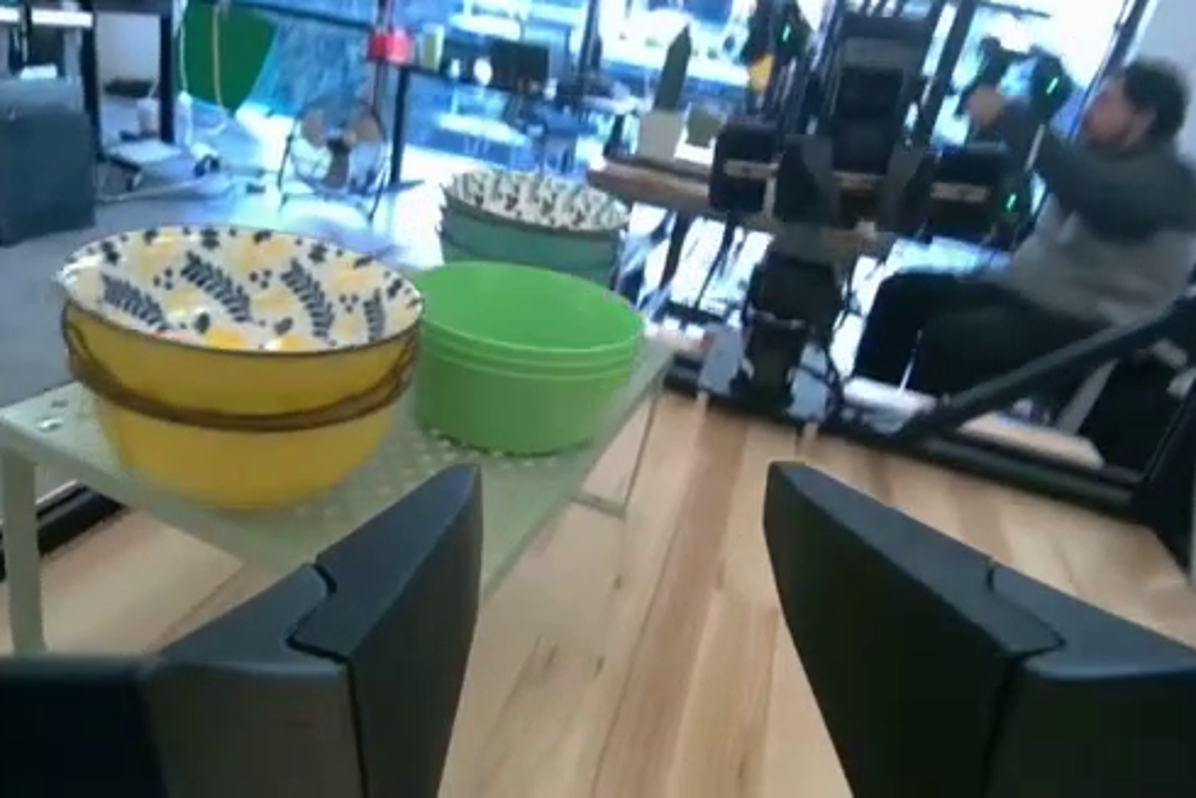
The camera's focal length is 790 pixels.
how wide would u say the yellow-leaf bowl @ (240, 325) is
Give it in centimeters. 10.7
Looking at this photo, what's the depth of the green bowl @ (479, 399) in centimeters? 34.5
